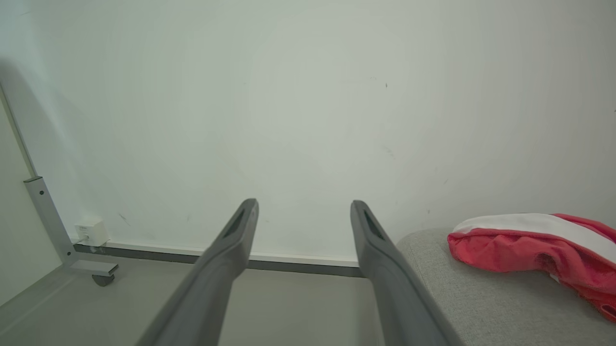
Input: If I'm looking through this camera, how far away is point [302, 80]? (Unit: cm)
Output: Estimated at 58.2 centimeters.
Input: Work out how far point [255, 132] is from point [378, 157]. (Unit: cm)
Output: Roughly 34.5 centimeters in a straight line.
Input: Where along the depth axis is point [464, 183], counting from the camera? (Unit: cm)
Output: Somewhere near 62.4 centimeters.
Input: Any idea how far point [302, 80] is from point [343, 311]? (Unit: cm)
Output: It comes to 65.0 centimeters.
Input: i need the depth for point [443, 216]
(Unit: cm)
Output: The depth is 66.9 centimeters.
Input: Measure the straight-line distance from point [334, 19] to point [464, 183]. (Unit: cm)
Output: Roughly 53.0 centimeters in a straight line.
